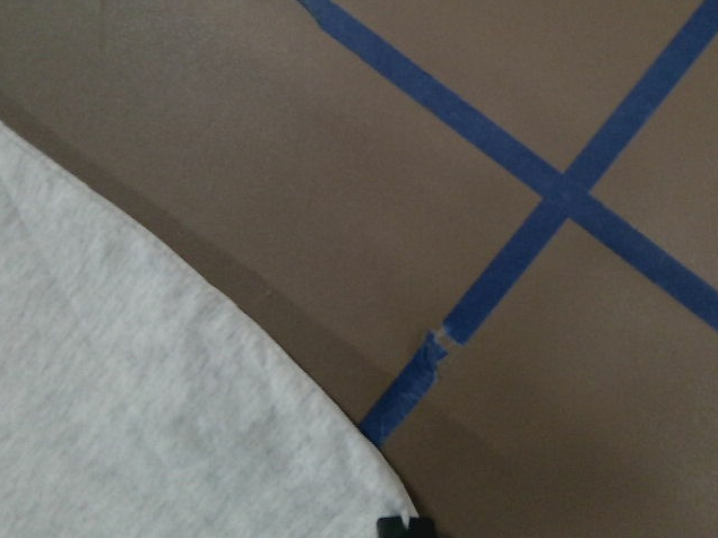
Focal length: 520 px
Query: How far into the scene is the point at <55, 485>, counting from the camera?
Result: approximately 6.9 in
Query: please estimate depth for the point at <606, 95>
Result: approximately 6.7 in
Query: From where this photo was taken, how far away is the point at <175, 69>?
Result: approximately 7.3 in
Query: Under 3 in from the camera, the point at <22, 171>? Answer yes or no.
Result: no
